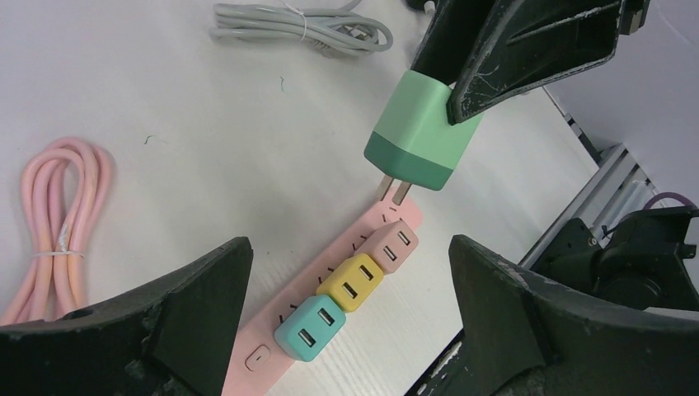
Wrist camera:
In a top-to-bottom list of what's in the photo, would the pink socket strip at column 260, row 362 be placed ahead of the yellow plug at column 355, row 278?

no

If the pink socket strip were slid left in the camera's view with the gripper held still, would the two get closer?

no

